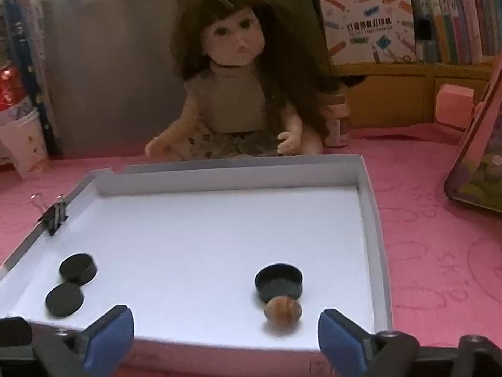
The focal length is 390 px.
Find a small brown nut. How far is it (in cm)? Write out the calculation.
Location: (284, 311)
Edge pixels: (269, 302), (297, 321)
Size in the image = sqrt((297 - 269)^2 + (321 - 302)^2) = 34 px
True size: about 2.2 cm
Depth = focal length * true size / size in the image = 390 * 2.2 / 34 = 25.2 cm
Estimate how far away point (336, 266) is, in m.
0.29
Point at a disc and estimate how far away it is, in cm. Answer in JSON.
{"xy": [65, 300], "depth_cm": 28.8}
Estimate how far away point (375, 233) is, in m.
0.27
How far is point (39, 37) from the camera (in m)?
0.50
